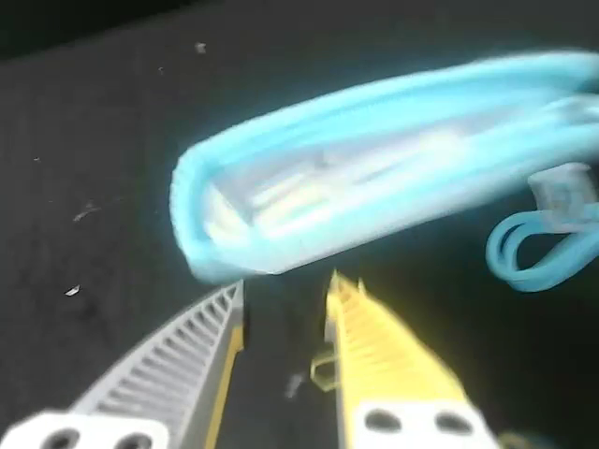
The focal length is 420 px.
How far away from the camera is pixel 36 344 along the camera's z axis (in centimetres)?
31.9

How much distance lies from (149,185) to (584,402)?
1.095 ft

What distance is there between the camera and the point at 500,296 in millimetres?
271

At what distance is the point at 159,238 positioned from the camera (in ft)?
1.09

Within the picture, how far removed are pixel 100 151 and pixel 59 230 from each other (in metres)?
0.08

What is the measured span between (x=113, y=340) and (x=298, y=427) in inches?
5.75

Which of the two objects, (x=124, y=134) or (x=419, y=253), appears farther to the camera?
(x=124, y=134)

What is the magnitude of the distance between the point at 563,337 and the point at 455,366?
6.7 centimetres

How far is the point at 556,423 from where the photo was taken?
0.793ft

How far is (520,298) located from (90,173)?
0.35 meters

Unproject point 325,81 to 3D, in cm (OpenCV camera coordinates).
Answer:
(3.0, -11.1, 34.7)

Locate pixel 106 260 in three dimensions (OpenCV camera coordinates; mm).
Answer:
(-144, 34, 336)

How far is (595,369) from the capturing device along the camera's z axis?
24.8 cm

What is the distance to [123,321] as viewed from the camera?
31.4cm

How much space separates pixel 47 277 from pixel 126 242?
0.07 m

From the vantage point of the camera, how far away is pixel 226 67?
0.37 m

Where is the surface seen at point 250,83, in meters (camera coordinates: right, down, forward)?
(-0.033, -0.114, 0.362)

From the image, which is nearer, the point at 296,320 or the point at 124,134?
the point at 296,320

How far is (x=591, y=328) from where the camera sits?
0.840ft

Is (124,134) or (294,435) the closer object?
(294,435)

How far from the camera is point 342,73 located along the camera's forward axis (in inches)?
13.67
